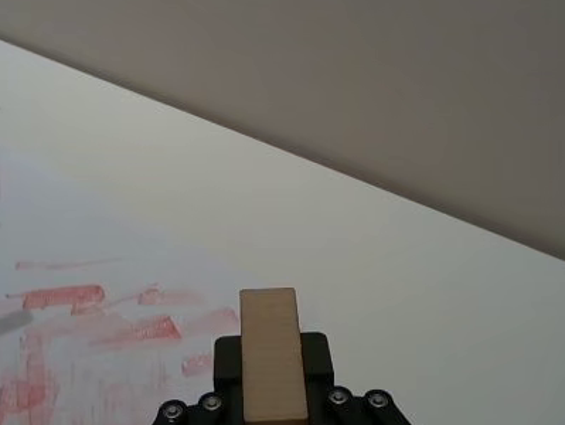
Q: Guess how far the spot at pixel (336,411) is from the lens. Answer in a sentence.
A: The distance from the camera to the spot at pixel (336,411) is 140 mm.
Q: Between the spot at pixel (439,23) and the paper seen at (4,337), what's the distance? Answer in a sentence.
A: The segment joining the spot at pixel (439,23) and the paper seen at (4,337) has a length of 303 mm.
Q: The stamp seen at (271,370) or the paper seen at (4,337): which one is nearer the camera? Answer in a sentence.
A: Looking at the stamp seen at (271,370) and the paper seen at (4,337), what sits nearer the lens is the stamp.
